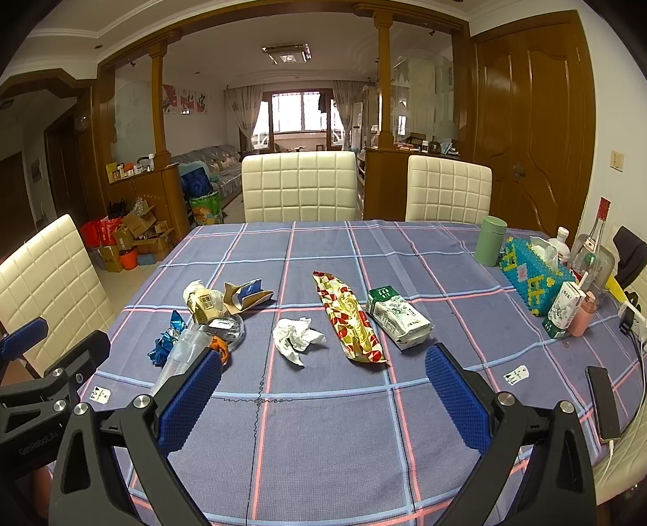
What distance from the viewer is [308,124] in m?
5.412

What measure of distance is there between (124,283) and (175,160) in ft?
7.597

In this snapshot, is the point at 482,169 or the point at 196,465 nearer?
the point at 196,465

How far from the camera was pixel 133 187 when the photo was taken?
6.330 ft

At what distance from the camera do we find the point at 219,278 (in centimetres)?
49.5

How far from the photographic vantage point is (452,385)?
8.3cm

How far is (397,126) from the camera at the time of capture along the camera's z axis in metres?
2.313

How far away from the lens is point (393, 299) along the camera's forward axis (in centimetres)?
37.6

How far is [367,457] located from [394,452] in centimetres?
3.0

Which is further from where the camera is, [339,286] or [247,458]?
[339,286]

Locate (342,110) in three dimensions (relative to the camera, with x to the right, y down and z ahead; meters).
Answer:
(0.434, -3.554, 5.097)

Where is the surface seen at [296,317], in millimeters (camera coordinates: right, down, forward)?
(-43, 86, 396)

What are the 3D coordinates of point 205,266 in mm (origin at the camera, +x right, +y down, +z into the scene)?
(-270, 5, 538)

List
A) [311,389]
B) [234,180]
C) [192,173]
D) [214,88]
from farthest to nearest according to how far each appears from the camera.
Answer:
[214,88] → [234,180] → [192,173] → [311,389]

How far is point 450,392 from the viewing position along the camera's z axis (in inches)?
3.35

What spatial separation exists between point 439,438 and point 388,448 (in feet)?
0.200

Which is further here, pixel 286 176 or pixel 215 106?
pixel 215 106

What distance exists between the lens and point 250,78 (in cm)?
431.1

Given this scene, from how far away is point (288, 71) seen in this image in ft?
13.759

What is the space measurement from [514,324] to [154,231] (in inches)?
105.66

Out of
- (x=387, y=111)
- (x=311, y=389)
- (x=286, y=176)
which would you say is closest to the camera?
(x=311, y=389)

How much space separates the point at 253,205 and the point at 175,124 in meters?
3.705

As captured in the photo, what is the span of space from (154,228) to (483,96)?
10.550ft
